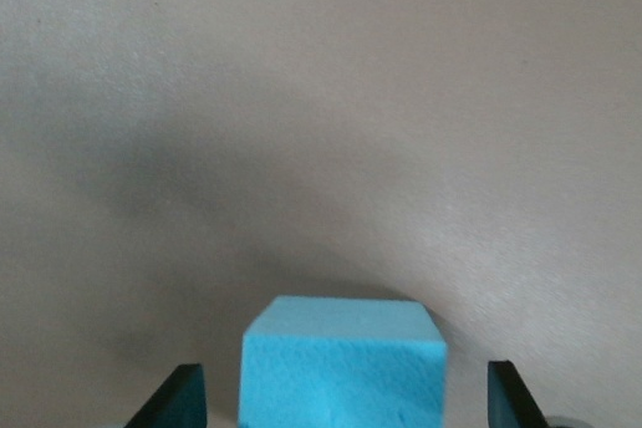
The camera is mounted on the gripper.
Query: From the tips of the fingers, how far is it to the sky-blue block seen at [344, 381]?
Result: The gap between the jaw tips and the sky-blue block seen at [344, 381] is about 2.8 centimetres.
